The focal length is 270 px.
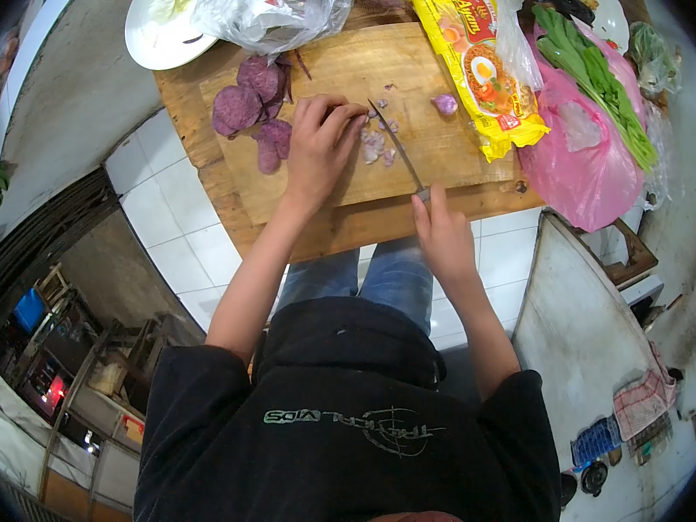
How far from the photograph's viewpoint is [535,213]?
4.021ft

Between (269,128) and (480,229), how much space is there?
1.224 metres

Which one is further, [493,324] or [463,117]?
[493,324]

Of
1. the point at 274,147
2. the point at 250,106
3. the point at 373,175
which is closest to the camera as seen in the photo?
the point at 250,106

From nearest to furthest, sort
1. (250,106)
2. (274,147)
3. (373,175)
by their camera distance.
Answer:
1. (250,106)
2. (274,147)
3. (373,175)

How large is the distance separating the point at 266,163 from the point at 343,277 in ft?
1.090

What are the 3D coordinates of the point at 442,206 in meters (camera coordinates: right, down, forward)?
(0.118, -0.067, 0.313)

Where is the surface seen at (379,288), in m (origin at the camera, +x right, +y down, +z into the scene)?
(0.064, 0.056, 0.539)

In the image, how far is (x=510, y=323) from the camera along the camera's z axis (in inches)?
65.75

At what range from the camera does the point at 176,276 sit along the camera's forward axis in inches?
59.32

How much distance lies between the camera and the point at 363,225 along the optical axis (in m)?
0.422

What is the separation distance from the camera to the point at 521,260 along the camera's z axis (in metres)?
1.384

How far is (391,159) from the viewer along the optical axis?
321 mm

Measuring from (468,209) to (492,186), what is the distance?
0.191ft

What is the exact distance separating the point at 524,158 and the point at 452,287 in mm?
232

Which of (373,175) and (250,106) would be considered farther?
(373,175)

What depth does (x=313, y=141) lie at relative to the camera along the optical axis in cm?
25.4

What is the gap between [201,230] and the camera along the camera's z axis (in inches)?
54.23

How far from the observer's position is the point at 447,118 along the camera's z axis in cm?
28.4

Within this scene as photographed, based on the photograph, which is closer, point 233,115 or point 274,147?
point 233,115

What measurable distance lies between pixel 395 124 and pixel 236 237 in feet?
1.053

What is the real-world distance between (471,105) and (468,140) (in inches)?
2.60

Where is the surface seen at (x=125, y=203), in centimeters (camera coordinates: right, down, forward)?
(-126.9, -32.9, 111.0)
